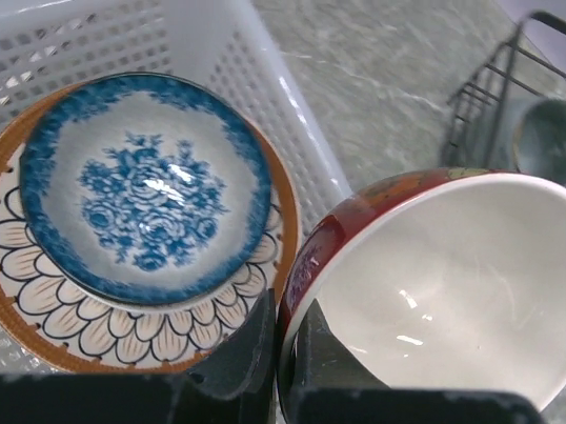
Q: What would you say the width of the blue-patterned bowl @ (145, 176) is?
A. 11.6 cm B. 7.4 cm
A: A
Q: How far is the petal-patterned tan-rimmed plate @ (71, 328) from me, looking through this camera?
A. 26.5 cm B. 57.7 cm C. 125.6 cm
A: A
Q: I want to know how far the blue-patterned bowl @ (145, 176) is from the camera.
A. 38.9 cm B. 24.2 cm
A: B
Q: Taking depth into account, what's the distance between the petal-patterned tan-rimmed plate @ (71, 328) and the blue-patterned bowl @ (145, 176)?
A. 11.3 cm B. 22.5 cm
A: A
